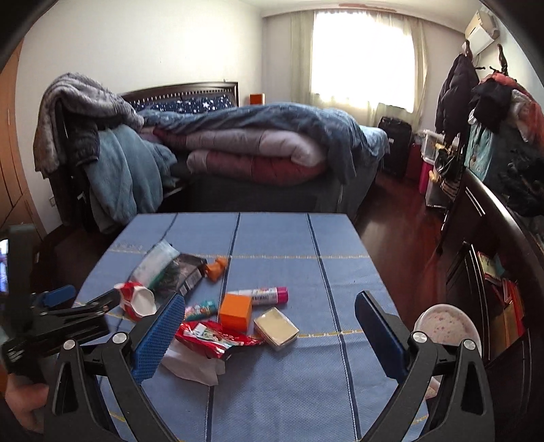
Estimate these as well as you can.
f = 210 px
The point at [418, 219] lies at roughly 1451 millimeters from the camera.
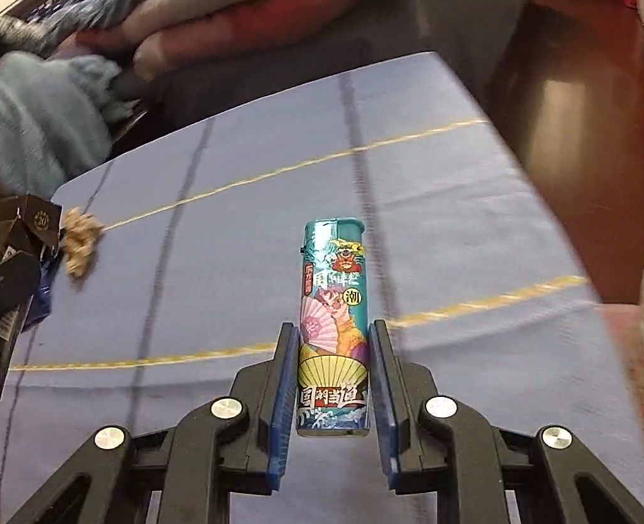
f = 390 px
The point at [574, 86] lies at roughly 1006 millimeters from the camera.
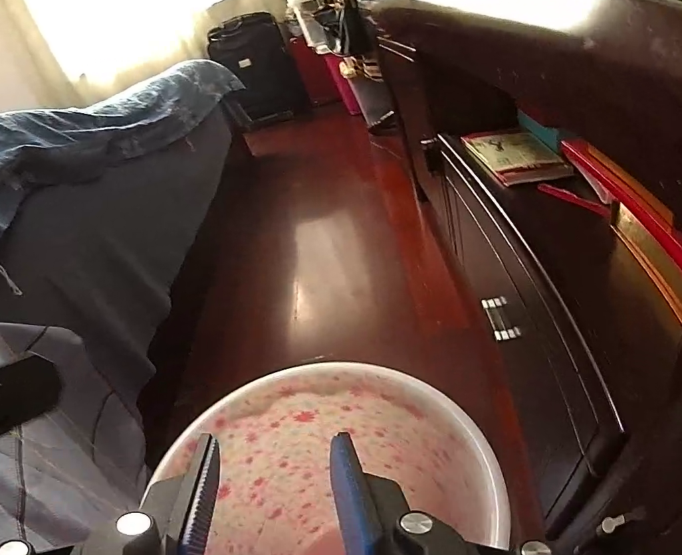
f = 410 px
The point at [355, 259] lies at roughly 1116 millimeters from the camera.
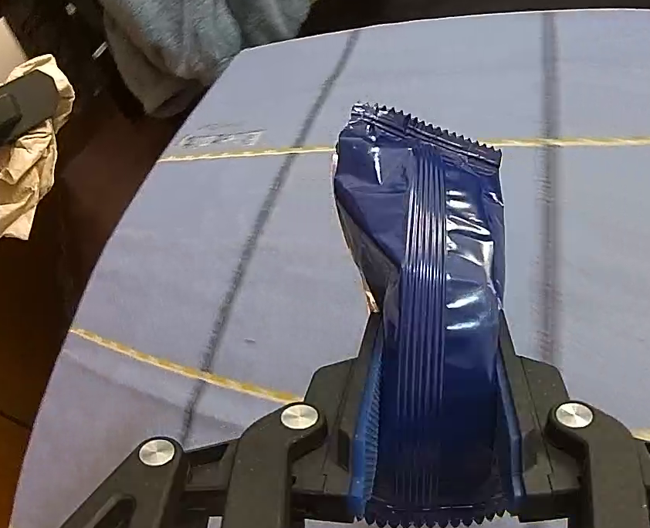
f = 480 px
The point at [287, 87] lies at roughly 364 millimeters from the camera.
